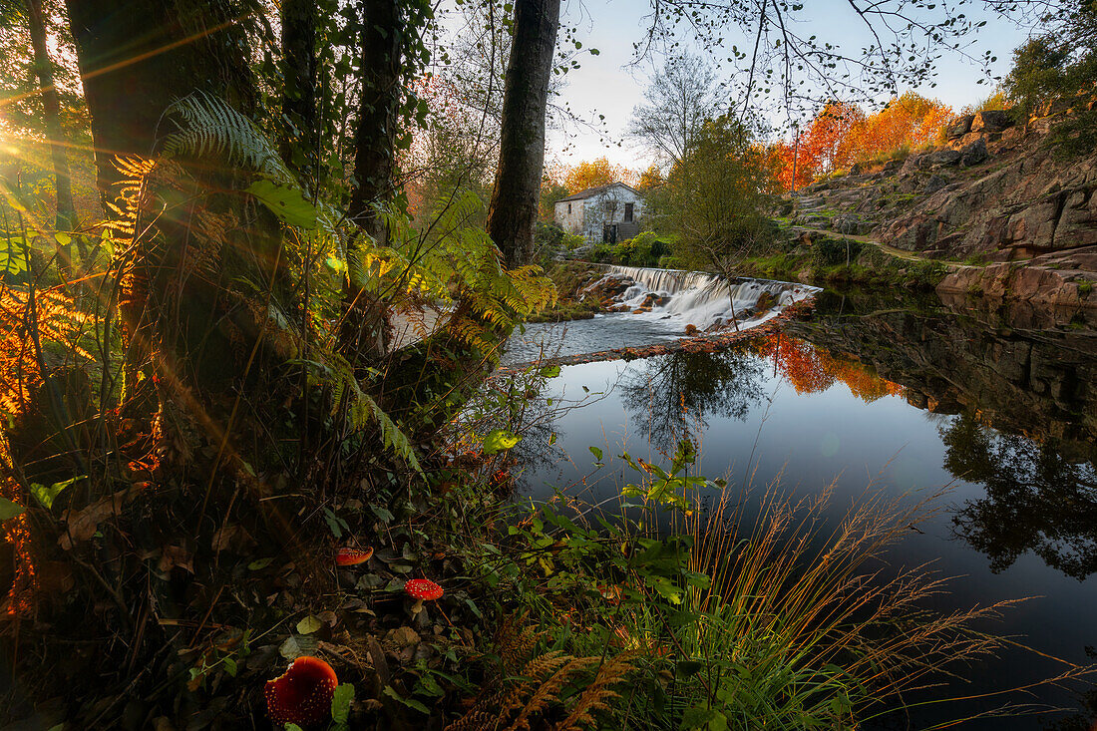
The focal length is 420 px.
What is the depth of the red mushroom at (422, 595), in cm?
146.7
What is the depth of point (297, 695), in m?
1.00
